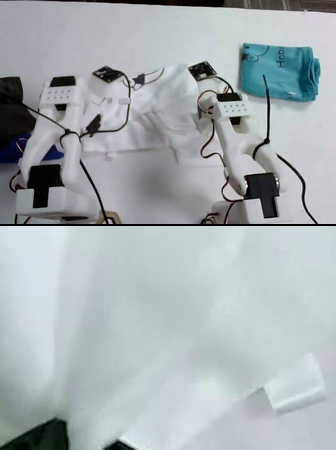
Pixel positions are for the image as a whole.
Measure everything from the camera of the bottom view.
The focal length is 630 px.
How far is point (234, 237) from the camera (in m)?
0.141
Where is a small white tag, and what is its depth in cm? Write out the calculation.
Pixel: (297, 386)
Edge pixels: (269, 400), (321, 374)
Apparent size = √((321 − 269)² + (400 − 374)²) = 58 px
Real size ≈ 1.4 cm
Distance = focal length × real size / apparent size = 630 × 1.4 / 58 = 15.2 cm
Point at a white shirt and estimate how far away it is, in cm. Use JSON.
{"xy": [121, 228], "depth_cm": 14.3}
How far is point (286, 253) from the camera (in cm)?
13.6
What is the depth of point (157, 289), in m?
0.147
